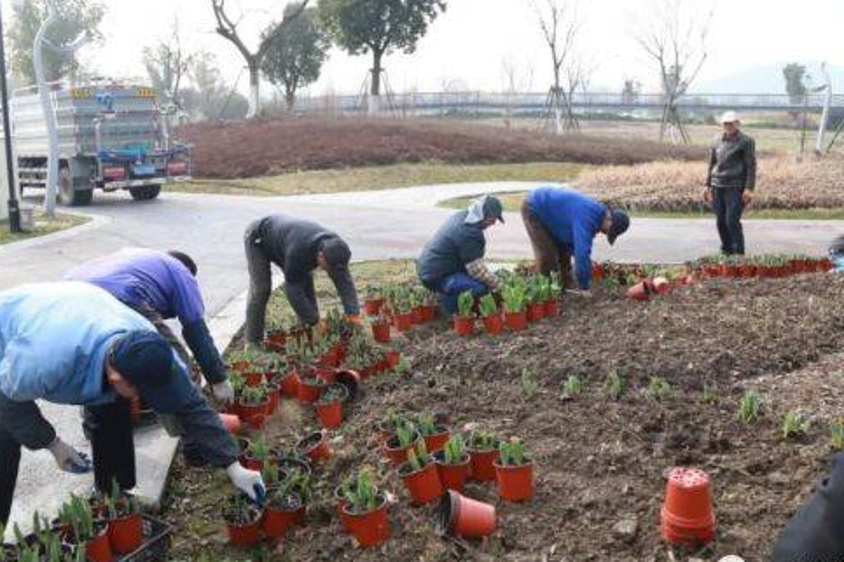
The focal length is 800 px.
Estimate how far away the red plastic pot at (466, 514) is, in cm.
327.7
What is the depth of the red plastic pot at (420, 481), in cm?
365.2
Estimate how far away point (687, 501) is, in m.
2.94
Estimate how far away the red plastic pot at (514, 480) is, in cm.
353.7
